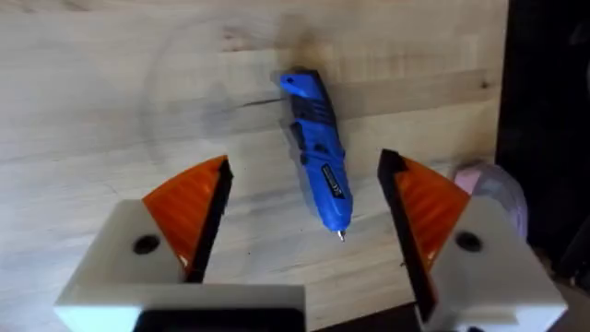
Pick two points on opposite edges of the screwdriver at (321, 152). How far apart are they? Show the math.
Actual size ≈ 5.4 cm
Edge pixels: (299, 159), (343, 147)
Size in pixels = √((343 - 299)² + (159 - 147)²) = 46 px
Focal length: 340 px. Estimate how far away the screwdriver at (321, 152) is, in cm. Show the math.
Distance = focal length × actual size / size in pixels = 340 × 5.4 / 46 = 39.9 cm
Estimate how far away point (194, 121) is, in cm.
37.2
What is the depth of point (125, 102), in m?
0.35
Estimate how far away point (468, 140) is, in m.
0.49
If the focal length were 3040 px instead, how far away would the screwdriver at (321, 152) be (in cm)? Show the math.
Distance = focal length × actual size / size in pixels = 3040 × 5.4 / 46 = 356.9 cm
